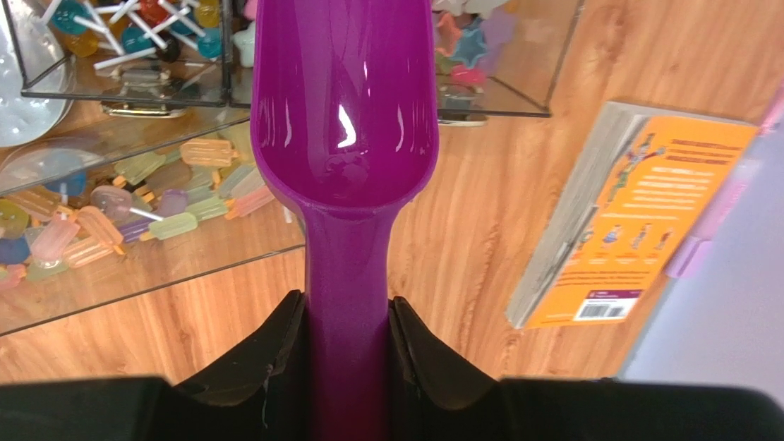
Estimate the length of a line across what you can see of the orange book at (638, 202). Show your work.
True size ≈ 19.7 cm
Edges: (577, 325), (683, 112)
Apparent size = √((683 - 577)² + (325 - 112)²) = 238 px
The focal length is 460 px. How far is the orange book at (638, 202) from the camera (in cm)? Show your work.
Depth = focal length × true size / apparent size = 460 × 19.7 / 238 = 38.1 cm
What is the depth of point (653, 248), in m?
0.383
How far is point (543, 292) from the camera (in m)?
0.376
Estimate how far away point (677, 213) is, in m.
0.363
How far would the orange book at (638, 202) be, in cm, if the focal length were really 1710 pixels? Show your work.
Depth = focal length × true size / apparent size = 1710 × 19.7 / 238 = 141.5 cm
